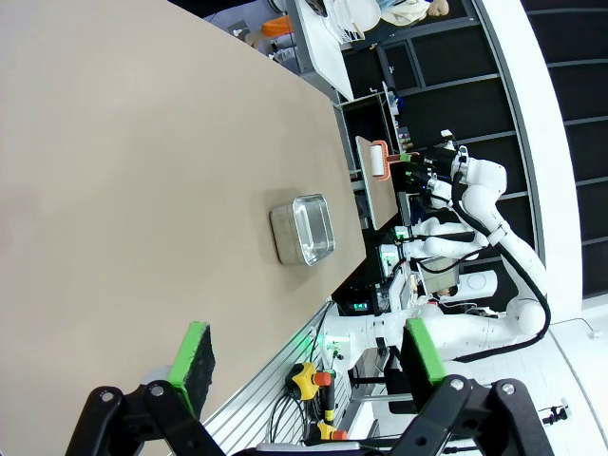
Of the spot at (x=538, y=108) and the spot at (x=499, y=285), the one with the larger depth is the spot at (x=499, y=285).
In camera coordinates, the spot at (x=455, y=119) has a depth of 4.2 m.
A string stretched from the spot at (x=65, y=347) to the spot at (x=499, y=285) would measure 5.2 m.
The distance between the lens and the spot at (x=467, y=30) is 3.8 m.
